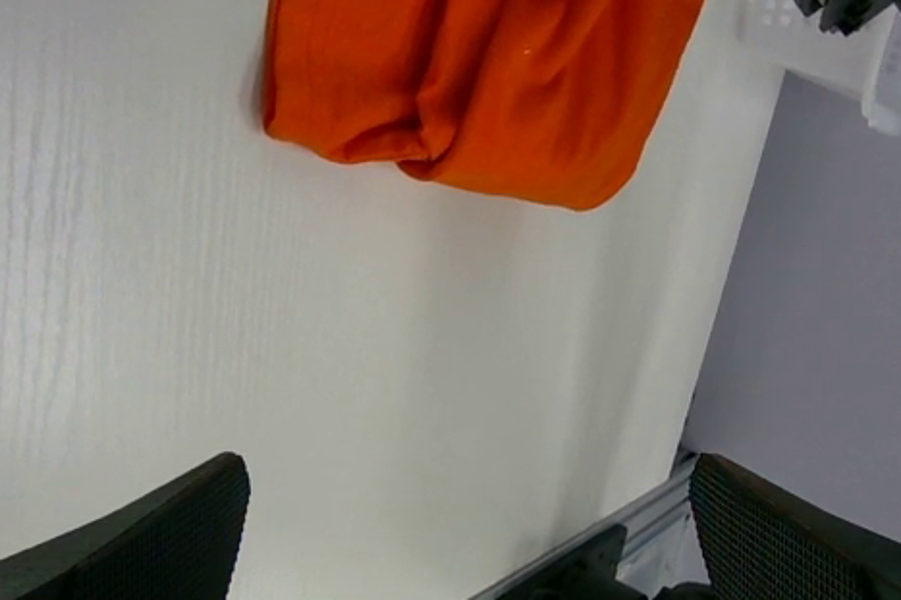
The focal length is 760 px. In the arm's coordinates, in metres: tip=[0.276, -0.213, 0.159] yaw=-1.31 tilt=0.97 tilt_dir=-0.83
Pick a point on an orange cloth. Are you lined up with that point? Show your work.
Orange cloth: at (485, 51)
Going straight down, the gripper lands at: (82, 305)
Error right in the picture ≈ 0.155 m
Error up in the picture ≈ 0.064 m
Picture right, in the arm's axes = (cos(yaw), sin(yaw)) = (cos(-1.31), sin(-1.31)) = (0.258, -0.966)
Picture up, in the arm's axes = (-sin(yaw), cos(yaw)) = (0.966, 0.258)
Move = error right * picture right + error up * picture up = 0.155 * (0.258, -0.966) + 0.064 * (0.966, 0.258) = (0.102, -0.133) m
Goal = tip + move = (0.276, -0.213) + (0.102, -0.133) = (0.378, -0.346) m
Distance to move = sqrt(0.102^2 + (-0.133)^2) = 0.168 m
Lined up (within 0.02 m)? 0.168 >= 0.02, so no
